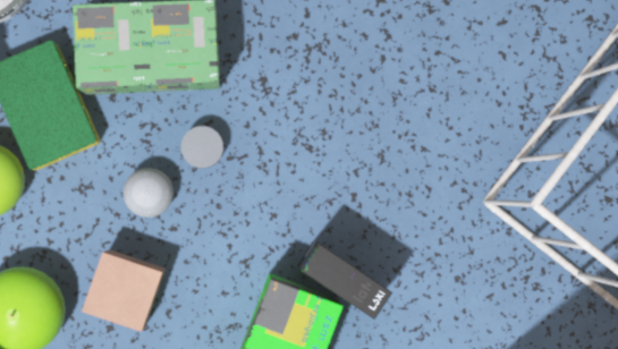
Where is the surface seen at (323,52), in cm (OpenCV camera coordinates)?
(1.3, -10.9, 113.3)

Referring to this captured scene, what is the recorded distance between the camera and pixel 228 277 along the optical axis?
1.126 m

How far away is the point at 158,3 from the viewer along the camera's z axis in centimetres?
104.8

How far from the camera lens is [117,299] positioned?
106.9 centimetres

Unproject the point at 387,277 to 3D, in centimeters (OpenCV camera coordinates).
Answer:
(7.0, 9.2, 113.3)

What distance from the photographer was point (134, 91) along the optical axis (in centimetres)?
110.6

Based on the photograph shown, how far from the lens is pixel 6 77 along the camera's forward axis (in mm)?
1086

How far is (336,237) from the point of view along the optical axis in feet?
3.712

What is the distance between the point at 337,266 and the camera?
105.0 centimetres

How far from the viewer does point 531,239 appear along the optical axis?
1134 mm

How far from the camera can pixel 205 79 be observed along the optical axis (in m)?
1.049
